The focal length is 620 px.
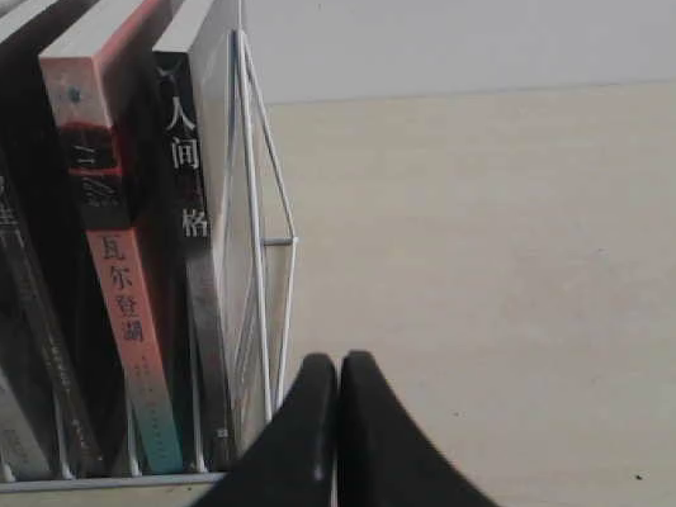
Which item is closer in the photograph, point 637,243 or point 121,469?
point 121,469

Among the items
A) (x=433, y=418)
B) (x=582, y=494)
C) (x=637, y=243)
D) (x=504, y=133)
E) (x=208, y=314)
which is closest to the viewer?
(x=208, y=314)

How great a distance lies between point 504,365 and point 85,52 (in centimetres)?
27.2

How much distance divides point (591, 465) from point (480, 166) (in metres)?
0.295

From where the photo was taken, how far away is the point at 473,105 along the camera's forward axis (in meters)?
0.645

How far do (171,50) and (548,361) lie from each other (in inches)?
10.69

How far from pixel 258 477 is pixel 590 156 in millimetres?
537

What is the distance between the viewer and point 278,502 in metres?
0.071

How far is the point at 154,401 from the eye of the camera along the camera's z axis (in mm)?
276

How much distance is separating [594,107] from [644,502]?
446mm

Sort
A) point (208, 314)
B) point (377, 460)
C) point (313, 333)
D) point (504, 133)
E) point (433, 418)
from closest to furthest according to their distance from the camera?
point (377, 460) < point (208, 314) < point (433, 418) < point (313, 333) < point (504, 133)

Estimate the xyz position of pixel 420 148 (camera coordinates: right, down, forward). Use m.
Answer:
(0.076, -0.097, 0.574)

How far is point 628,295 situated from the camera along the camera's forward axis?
1.313 feet

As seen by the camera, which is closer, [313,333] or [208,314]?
[208,314]

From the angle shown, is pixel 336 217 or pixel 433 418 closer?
pixel 433 418

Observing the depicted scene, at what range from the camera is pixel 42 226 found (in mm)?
230

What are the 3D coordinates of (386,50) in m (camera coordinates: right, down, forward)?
(0.049, -0.208, 0.631)

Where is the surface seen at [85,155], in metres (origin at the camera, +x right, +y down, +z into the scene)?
(-0.079, -0.031, 0.197)

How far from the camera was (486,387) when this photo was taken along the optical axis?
345 millimetres

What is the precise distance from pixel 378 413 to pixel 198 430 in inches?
8.95

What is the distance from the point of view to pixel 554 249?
44.2cm

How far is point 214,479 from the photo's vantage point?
0.310 m

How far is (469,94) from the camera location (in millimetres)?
668
